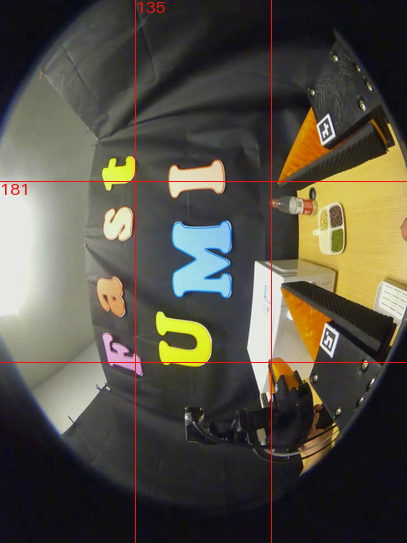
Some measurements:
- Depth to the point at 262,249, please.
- Roughly 77.8cm.
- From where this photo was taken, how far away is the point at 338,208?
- Maybe 36.0cm.
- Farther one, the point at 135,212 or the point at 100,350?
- Farther: the point at 100,350
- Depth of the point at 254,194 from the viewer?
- 74.4cm or so.
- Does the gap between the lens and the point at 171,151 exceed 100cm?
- no
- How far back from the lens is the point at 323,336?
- Maybe 7.1cm.
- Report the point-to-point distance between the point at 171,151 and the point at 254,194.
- The distance is about 52.0cm.
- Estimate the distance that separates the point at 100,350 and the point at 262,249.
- Roughly 131.8cm.
